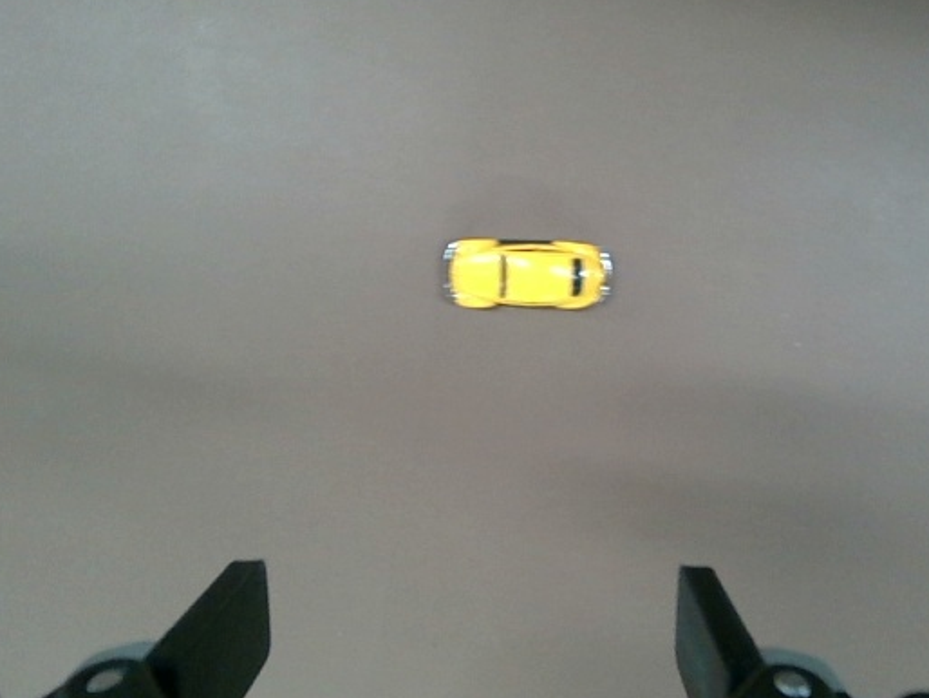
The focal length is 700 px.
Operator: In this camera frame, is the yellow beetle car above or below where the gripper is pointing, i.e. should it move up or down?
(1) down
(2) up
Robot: 2
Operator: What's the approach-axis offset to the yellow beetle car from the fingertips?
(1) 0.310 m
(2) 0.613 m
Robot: 1
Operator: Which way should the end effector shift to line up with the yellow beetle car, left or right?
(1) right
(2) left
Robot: 1
